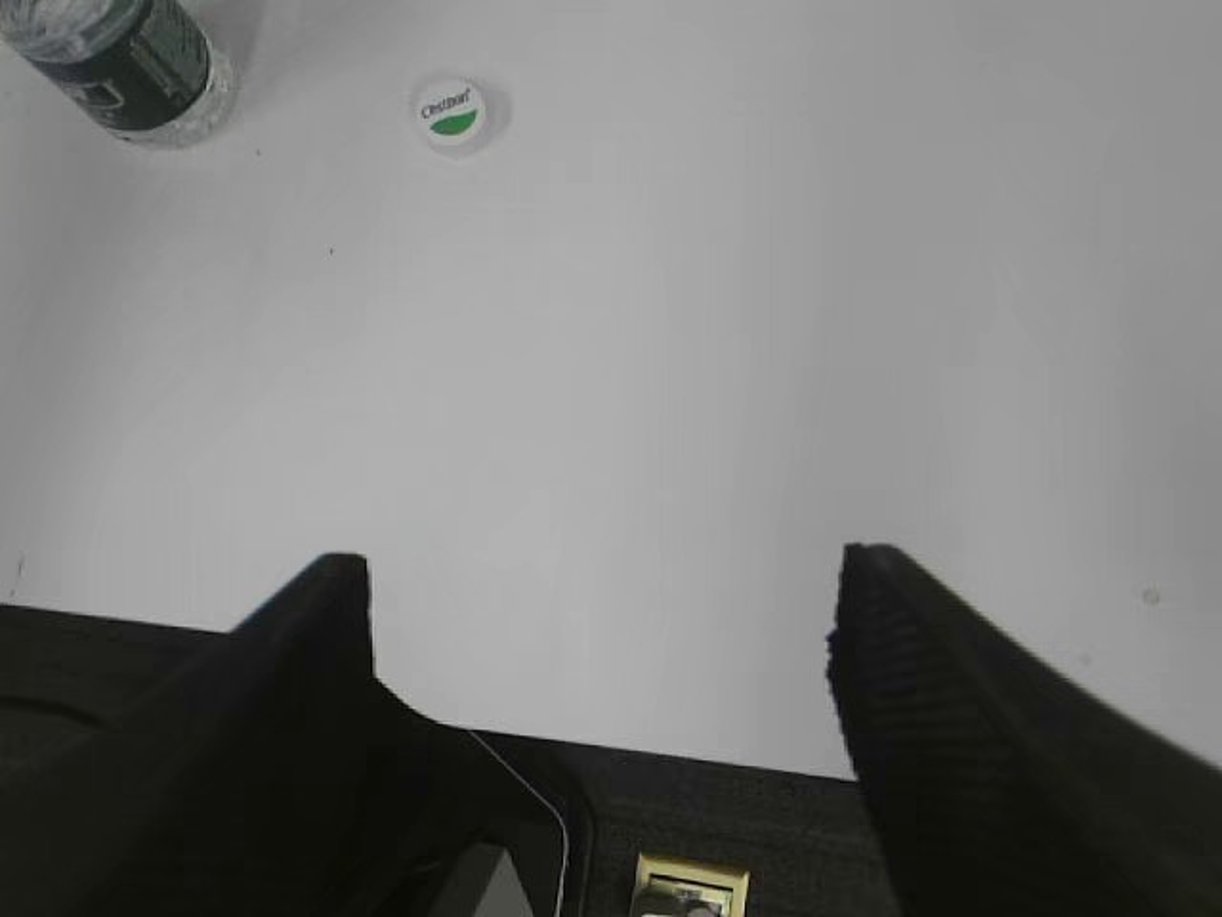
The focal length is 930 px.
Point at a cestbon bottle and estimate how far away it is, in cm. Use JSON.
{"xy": [119, 65], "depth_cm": 34.8}
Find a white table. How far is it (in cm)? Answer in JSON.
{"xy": [764, 344], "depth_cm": 39.0}
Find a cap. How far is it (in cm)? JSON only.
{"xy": [449, 111], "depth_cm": 39.9}
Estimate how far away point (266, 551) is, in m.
0.38
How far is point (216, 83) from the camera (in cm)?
39.9
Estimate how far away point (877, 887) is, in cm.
98.2
